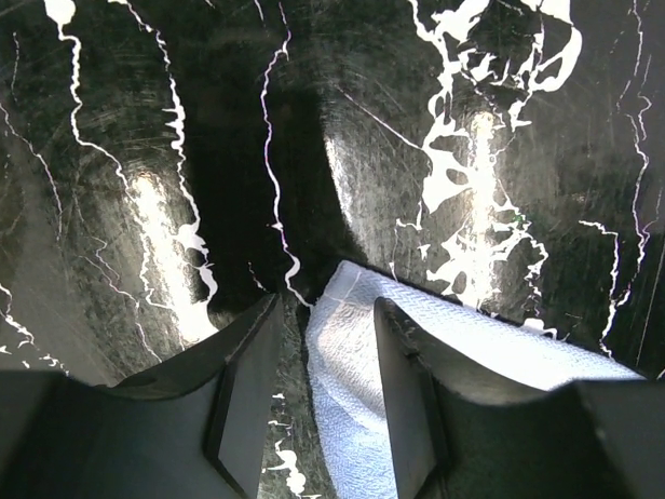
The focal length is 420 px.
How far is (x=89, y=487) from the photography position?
0.139 feet

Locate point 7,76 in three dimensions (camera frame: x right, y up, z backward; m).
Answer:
(-0.086, 0.046, -0.111)

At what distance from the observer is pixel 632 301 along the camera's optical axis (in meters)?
0.189

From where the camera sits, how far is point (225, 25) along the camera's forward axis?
0.116 m

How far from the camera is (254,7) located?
116mm

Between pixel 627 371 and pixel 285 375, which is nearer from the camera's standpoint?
pixel 285 375

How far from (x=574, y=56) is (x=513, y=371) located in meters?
0.124

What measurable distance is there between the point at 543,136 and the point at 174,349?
15.2 cm

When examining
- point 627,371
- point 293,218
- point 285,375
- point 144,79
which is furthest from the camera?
point 627,371

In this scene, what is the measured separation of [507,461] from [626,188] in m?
0.158

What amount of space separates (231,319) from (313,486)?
0.098m

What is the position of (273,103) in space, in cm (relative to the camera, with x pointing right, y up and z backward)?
(-1.8, 4.4, -12.7)

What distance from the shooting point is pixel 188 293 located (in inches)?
5.67

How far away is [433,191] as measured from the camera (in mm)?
148

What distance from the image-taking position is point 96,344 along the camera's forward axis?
0.473 feet

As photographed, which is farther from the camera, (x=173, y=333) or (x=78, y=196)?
(x=173, y=333)

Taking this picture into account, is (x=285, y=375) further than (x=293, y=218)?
Yes

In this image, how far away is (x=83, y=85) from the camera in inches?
4.53

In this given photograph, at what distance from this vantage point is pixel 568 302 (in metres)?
0.181

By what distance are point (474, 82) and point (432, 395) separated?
107mm

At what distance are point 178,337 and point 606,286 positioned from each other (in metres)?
0.178

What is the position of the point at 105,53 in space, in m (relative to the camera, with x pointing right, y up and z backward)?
(-0.062, 0.053, -0.113)

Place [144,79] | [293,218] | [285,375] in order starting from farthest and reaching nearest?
[285,375] → [293,218] → [144,79]
